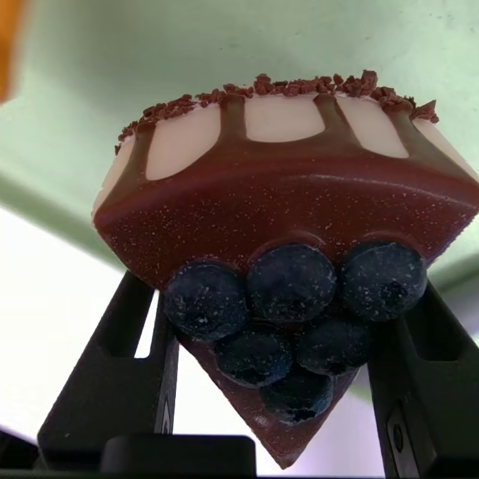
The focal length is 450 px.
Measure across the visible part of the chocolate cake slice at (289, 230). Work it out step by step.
Real span ~ 7.4 cm
Opposite edges: (172, 324), (435, 114)
Span in the image = sqrt((435 - 172)**2 + (324 - 114)**2) = 337 px
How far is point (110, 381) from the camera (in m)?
0.084
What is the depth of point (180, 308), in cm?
8.8
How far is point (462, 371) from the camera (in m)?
0.083
